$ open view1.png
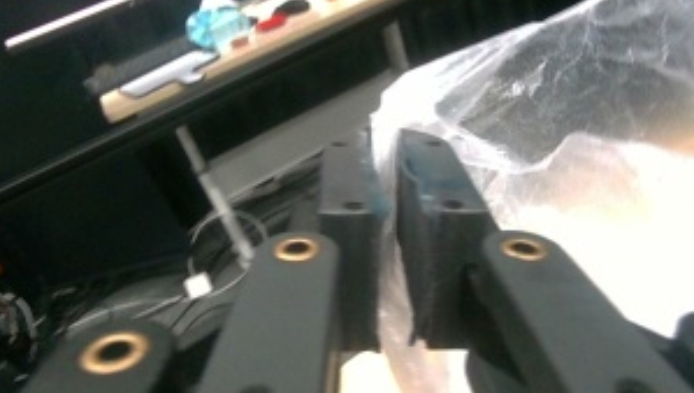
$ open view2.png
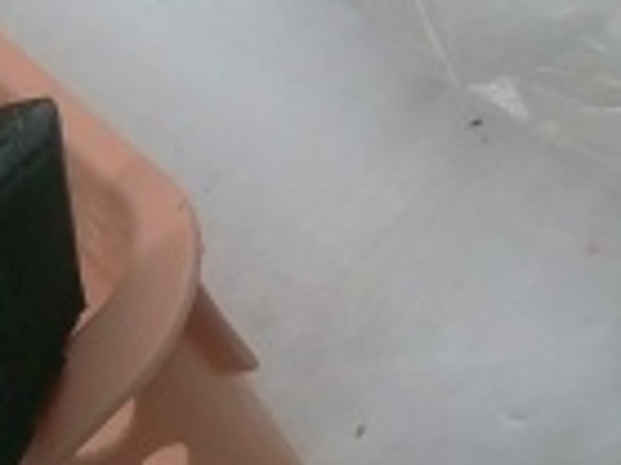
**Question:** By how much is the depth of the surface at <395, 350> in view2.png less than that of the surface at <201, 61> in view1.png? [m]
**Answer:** 0.90 meters

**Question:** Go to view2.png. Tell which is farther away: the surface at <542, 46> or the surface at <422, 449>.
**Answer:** The surface at <542, 46>

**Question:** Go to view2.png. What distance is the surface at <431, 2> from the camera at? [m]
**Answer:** 0.24 meters

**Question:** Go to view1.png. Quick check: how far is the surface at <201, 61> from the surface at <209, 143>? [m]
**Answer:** 0.48 meters

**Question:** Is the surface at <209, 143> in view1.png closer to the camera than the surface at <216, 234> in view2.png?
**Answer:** No

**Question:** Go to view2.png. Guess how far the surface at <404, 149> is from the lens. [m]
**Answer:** 0.22 meters

